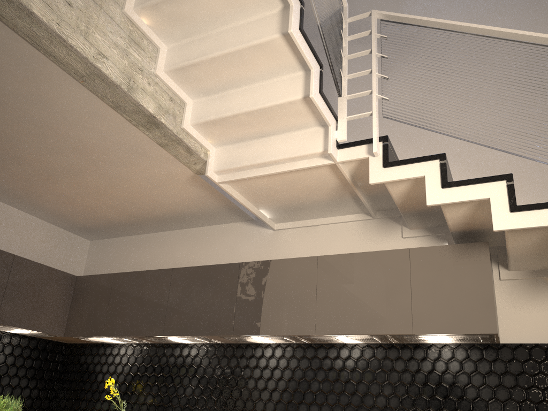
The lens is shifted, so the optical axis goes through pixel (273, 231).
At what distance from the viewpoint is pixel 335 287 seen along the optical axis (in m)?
3.04

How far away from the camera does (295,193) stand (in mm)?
3273

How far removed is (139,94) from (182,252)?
190 cm

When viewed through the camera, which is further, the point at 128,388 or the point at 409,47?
the point at 128,388

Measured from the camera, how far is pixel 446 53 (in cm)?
260

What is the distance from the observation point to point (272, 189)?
10.6 ft

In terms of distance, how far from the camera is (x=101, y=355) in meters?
4.14

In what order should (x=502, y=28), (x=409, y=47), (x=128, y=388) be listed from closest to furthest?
(x=502, y=28)
(x=409, y=47)
(x=128, y=388)

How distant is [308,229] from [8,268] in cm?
229

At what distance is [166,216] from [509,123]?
8.84 ft

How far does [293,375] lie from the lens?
130 inches

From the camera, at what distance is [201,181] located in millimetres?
3338

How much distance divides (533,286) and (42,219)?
395cm

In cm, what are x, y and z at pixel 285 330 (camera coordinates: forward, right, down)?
(309, 7, 64)

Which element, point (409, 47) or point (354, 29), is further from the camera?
point (354, 29)

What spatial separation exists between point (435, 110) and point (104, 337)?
2979 millimetres

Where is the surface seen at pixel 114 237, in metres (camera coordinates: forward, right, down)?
(4.60, -1.55, 0.06)

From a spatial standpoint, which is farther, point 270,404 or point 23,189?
point 23,189

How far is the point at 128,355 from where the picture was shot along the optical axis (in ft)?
13.2

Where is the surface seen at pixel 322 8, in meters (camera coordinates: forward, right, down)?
(2.60, 0.27, -1.23)

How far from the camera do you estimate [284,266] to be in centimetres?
326

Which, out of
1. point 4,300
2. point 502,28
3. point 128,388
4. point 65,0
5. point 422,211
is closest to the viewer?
point 65,0

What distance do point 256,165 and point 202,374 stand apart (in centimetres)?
172
